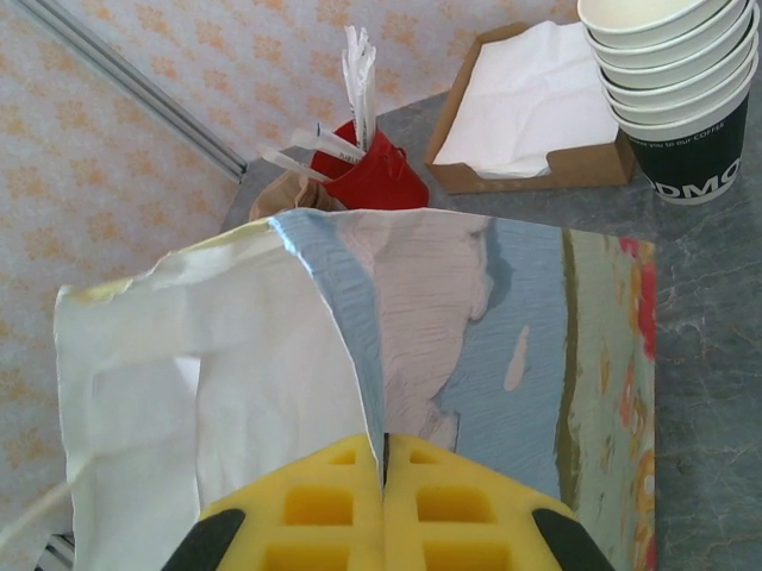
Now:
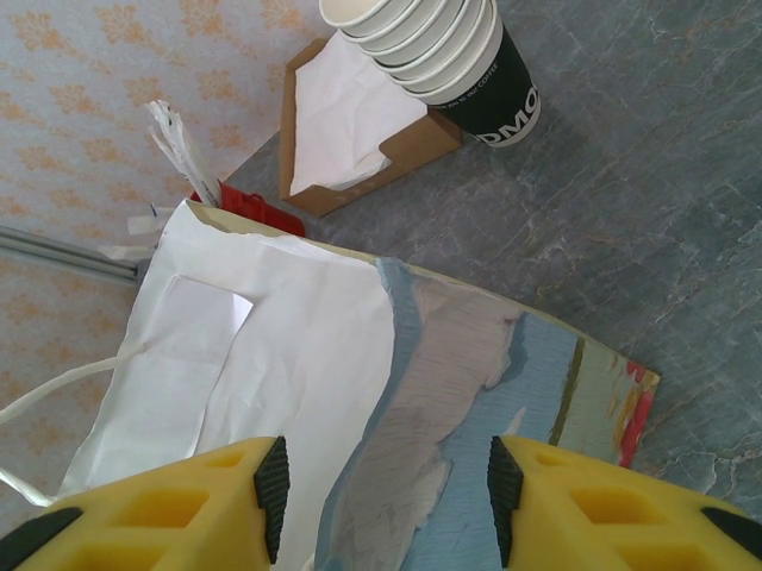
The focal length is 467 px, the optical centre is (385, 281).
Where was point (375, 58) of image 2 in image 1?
[603, 71]
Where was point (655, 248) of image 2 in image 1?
out of view
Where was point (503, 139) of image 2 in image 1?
[680, 197]
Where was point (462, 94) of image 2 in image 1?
[672, 140]
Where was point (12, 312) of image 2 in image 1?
[132, 163]
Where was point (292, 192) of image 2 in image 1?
[437, 160]
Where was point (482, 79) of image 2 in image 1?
[701, 133]
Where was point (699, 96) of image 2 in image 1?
out of view
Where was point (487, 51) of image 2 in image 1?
[723, 108]
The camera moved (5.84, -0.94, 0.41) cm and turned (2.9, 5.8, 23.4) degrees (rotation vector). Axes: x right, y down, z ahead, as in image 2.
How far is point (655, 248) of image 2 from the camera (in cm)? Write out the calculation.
Match in image 1: out of view, so can't triangulate
Depth by eye ≈ 31.2 cm
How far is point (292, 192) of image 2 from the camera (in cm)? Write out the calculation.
Match in image 1: (437, 160)
Lens distortion: small
Without the rotation = (437, 160) rotated by (-2.9, -5.8, -23.4) degrees = (344, 183)
Shift in x = 344 - 292 = 52 px
Pixels from centre = 344 - 385 = -41 px
Depth = (focal length × move right - pixels from centre × move ahead) / shift = (467 × 5.84 - (-41) × 0.41) / 52 = (2727.28 - (-16.81)) / 52 = 2744.09 / 52 = 52.8 cm
